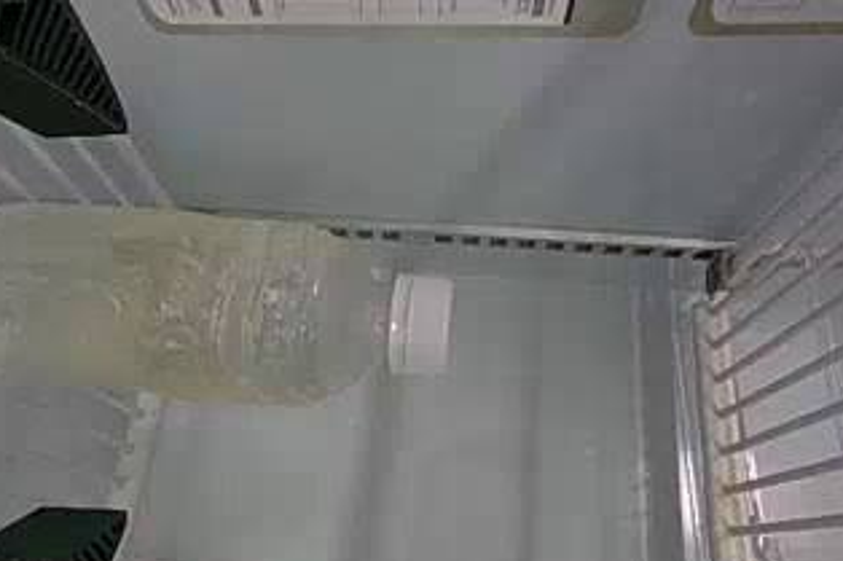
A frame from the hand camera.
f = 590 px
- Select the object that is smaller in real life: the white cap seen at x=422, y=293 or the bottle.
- The white cap
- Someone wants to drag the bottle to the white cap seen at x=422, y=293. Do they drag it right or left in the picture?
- Right
